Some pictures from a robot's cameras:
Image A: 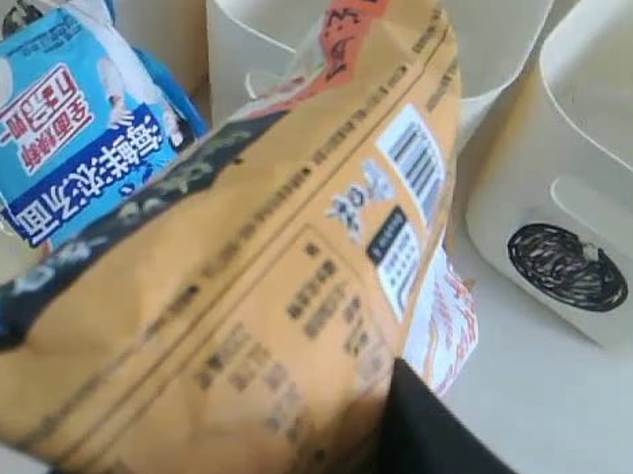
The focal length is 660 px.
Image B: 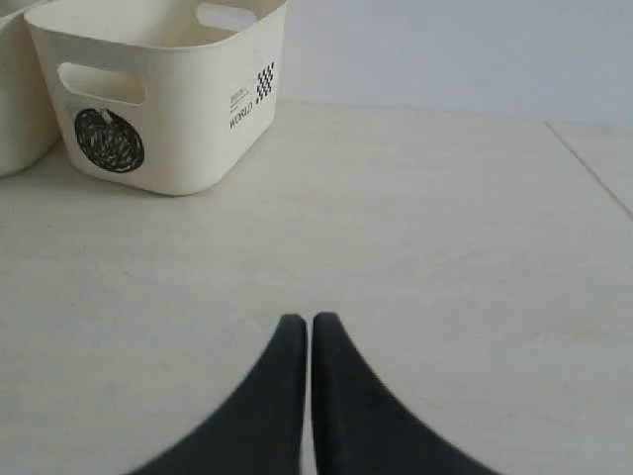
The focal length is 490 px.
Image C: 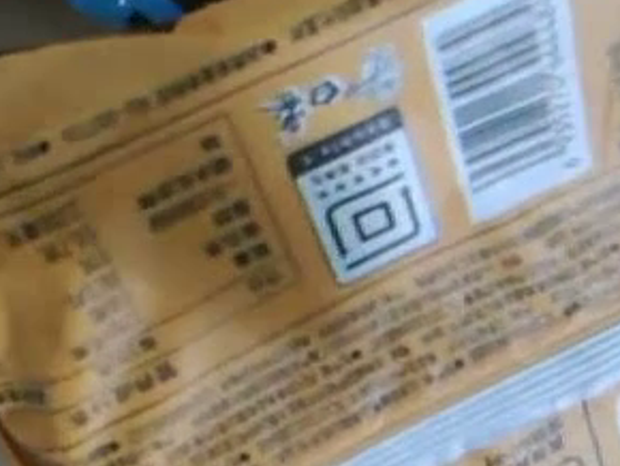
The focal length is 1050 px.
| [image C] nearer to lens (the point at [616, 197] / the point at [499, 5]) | The point at [499, 5] |
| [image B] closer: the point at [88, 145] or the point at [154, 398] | The point at [154, 398] |
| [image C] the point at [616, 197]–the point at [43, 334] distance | 78mm |
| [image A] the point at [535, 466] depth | 378mm |
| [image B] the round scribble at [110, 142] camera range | 431mm |
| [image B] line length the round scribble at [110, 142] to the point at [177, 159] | 60mm |
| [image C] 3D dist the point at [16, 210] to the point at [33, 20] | 103mm |
